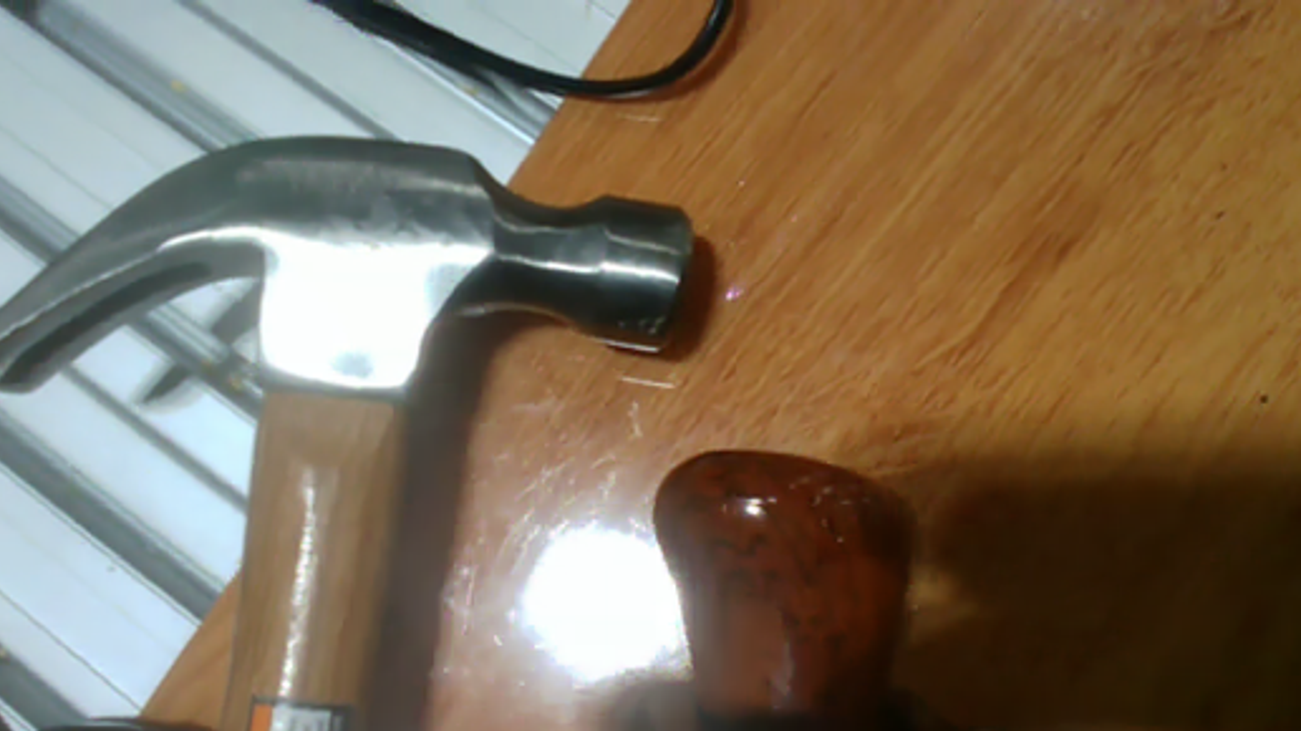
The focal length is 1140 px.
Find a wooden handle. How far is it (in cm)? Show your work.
Position in the image: (326, 477)
Edges: (235, 646), (369, 666)
Size in pixels = sqrt((369 - 235)**2 + (666 - 646)**2) = 135 px
Actual size ~ 2.6 cm
Distance from the camera = focal length * actual size / size in pixels = 1140 * 2.6 / 135 = 22.0 cm
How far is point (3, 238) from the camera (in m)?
0.28
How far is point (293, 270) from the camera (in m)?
0.21
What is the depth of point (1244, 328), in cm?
23.9
